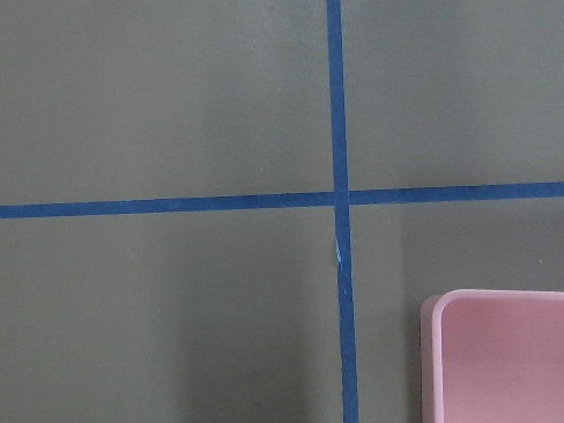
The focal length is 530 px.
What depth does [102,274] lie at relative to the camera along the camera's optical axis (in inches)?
15.42

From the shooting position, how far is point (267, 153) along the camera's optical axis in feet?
1.266

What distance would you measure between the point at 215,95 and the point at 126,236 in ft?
0.406

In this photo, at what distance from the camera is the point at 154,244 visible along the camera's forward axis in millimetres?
389

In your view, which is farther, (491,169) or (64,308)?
(64,308)

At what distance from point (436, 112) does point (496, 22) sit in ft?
0.252

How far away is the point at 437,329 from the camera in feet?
0.868

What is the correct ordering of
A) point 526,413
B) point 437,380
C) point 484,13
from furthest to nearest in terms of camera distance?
point 484,13
point 526,413
point 437,380

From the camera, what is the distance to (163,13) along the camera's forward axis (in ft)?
1.321

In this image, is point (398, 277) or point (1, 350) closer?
point (398, 277)

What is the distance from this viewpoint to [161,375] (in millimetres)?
381

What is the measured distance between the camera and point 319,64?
387 millimetres

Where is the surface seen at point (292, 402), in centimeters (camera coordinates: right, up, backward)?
(0.7, -12.9, -37.0)

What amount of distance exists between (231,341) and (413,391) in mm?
125

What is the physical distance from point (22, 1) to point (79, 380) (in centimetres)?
30.1

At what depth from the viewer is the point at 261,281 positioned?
14.93 inches

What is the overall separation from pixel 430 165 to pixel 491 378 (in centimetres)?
14.4

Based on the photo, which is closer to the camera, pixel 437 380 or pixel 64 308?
pixel 437 380

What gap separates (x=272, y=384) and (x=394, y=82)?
22.7 cm

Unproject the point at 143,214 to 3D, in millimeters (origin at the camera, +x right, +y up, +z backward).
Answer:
(-102, -2, -392)

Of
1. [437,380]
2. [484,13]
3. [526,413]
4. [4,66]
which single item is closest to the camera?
[437,380]

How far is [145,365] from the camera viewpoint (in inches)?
15.08

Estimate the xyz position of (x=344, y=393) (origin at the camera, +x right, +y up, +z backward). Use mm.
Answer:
(42, -122, -367)
